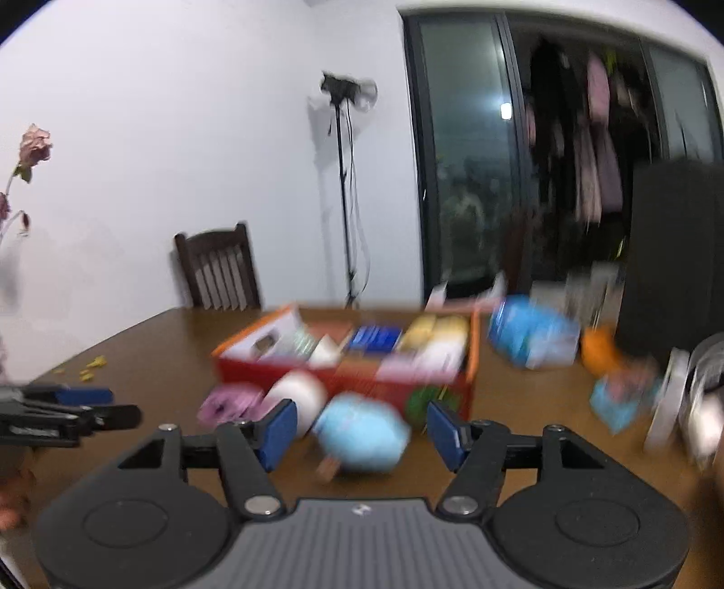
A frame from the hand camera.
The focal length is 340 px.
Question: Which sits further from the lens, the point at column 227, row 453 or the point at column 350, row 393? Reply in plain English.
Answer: In terms of distance to the camera, between the point at column 350, row 393 and the point at column 227, row 453 the larger belongs to the point at column 350, row 393.

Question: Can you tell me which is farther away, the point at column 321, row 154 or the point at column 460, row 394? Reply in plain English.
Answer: Between the point at column 321, row 154 and the point at column 460, row 394, the more distant from the lens is the point at column 321, row 154.

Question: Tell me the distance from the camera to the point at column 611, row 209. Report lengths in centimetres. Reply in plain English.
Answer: The photo places the point at column 611, row 209 at a depth of 224 cm.

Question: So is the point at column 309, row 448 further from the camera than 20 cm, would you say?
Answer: yep

